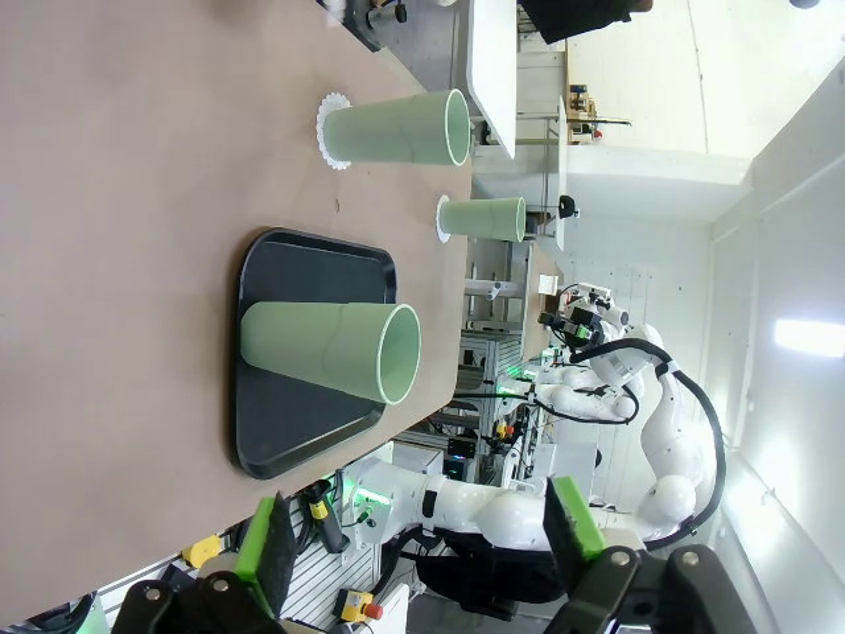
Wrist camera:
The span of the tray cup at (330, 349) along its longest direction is 6.7 inches.
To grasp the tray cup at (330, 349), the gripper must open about 2.9 inches.
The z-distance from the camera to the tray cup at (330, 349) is 15.1 inches.
